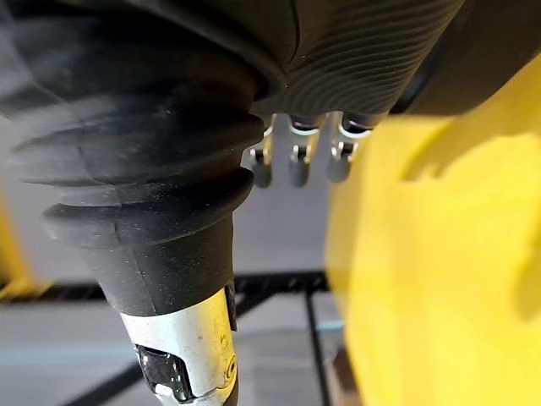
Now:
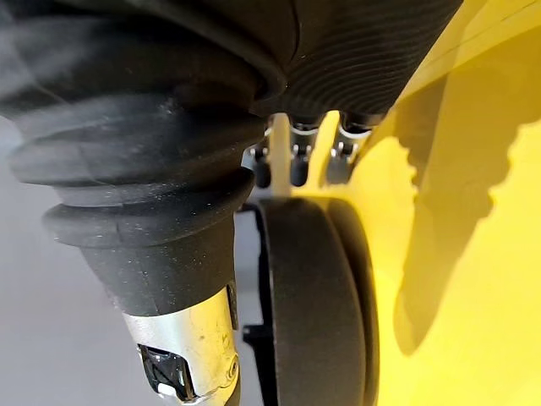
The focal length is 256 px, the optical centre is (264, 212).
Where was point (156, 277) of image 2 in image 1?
on the gripper
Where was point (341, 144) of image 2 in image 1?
on the gripper
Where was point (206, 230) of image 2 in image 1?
on the gripper
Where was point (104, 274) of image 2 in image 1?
on the gripper
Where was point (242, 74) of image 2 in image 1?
on the gripper
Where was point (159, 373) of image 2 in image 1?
on the gripper
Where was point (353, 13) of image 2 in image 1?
on the gripper
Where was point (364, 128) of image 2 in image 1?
on the gripper
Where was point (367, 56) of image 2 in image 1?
on the gripper
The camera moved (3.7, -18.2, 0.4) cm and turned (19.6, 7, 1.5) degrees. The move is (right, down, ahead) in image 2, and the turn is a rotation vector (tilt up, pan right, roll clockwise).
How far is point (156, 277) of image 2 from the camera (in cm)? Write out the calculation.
In image 1: it moves with the camera, so can't triangulate
Estimated depth ~ 7.5 cm
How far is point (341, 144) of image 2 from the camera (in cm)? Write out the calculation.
In image 1: it moves with the camera, so can't triangulate
Estimated depth ~ 15.2 cm
